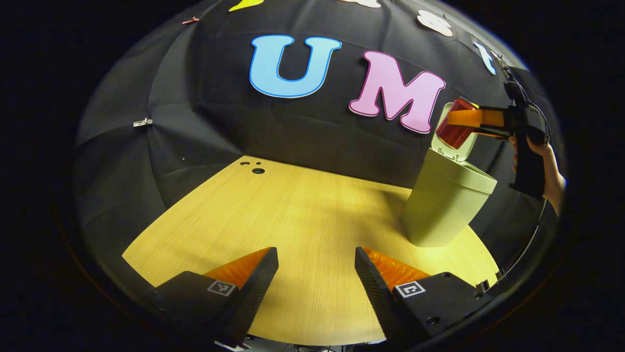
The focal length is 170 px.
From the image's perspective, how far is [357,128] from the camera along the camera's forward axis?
1.927 feet

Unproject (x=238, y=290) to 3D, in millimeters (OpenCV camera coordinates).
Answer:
(-46, 80, 71)

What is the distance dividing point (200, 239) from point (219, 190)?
22.2 centimetres

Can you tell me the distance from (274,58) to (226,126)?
383 millimetres

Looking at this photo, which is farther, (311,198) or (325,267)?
(311,198)

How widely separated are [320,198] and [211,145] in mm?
557

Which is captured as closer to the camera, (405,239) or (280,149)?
(405,239)

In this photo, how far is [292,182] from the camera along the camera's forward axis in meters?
0.620

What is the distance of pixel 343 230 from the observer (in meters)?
0.431

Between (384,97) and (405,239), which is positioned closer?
(405,239)

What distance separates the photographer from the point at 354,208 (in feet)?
1.787

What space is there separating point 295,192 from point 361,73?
54.1 centimetres

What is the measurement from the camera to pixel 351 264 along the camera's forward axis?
32.4cm

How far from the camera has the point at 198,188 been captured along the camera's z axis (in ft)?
1.491

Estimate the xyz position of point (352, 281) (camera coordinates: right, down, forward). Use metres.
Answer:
(0.085, 0.254, 0.278)

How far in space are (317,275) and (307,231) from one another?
0.142 m

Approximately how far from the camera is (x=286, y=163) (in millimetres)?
745

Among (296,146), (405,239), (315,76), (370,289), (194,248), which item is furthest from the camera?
(296,146)

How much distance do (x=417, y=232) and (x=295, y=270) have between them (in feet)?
1.202

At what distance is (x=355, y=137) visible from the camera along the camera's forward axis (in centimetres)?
61.1

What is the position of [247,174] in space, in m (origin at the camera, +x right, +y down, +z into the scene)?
(-0.255, -0.008, 0.616)

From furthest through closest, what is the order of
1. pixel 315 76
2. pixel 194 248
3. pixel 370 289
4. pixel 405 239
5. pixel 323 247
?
1. pixel 315 76
2. pixel 405 239
3. pixel 323 247
4. pixel 194 248
5. pixel 370 289

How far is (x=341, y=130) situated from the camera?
1.971ft
